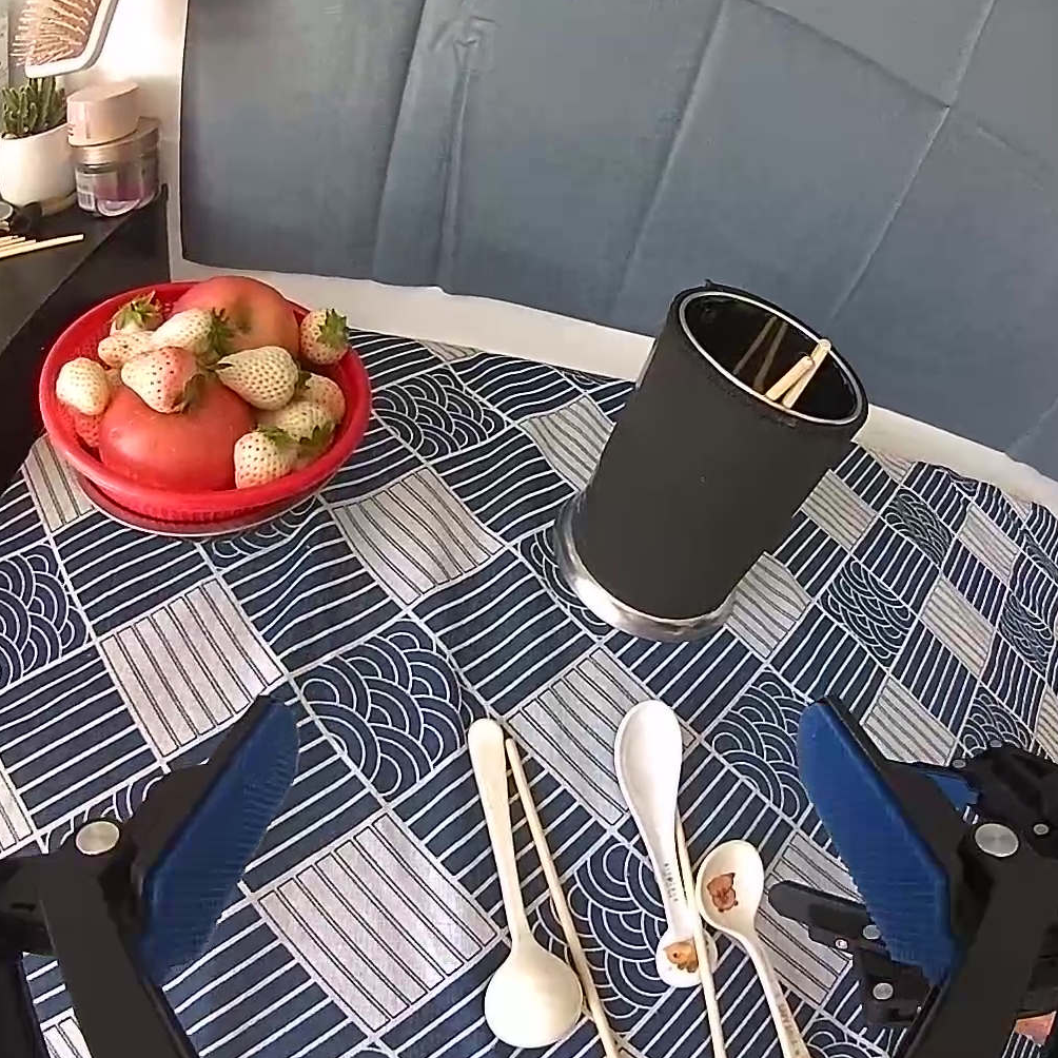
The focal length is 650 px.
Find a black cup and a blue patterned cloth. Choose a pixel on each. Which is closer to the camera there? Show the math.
Black cup: pixel (701, 477), depth ~ 28.2 cm
Blue patterned cloth: pixel (408, 605), depth ~ 32.5 cm
Comparison: 28.2 < 32.5
Closer to the camera: black cup
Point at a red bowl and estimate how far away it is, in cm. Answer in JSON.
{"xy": [168, 506], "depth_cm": 24.1}
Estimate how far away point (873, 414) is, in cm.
60.7
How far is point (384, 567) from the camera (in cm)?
33.8
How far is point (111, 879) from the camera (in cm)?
6.0
